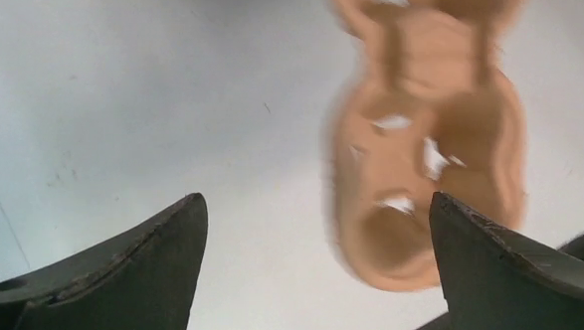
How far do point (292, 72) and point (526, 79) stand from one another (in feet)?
0.78

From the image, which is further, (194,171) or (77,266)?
(194,171)

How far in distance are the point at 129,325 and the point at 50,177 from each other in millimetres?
338

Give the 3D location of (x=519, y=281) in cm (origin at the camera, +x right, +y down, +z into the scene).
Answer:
(4.4, 2.3, 8.0)

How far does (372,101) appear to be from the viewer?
18.2 cm

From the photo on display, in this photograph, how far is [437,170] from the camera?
0.749 ft

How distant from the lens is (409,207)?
223mm

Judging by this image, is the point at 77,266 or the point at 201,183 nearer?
the point at 77,266

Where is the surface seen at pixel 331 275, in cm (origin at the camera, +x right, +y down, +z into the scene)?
(3.6, 9.8, 37.9)

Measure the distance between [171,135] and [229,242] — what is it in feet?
0.36

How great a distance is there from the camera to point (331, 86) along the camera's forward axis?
0.41m

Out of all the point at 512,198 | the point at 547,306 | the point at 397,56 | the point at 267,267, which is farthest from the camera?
the point at 267,267

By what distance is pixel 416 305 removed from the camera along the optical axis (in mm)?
377

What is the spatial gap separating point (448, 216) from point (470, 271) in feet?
0.07

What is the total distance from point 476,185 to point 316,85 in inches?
8.87

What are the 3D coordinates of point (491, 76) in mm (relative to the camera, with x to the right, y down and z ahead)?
(93, -41, 191)

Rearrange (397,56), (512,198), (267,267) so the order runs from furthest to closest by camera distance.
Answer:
(267,267), (512,198), (397,56)

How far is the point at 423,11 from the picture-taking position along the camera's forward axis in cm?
17.8

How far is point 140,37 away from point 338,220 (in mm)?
307

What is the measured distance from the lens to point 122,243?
0.335 feet

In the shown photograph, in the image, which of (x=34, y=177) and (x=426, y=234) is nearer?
(x=426, y=234)

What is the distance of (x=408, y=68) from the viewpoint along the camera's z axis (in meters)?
0.18

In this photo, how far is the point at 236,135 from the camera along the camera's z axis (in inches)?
15.52
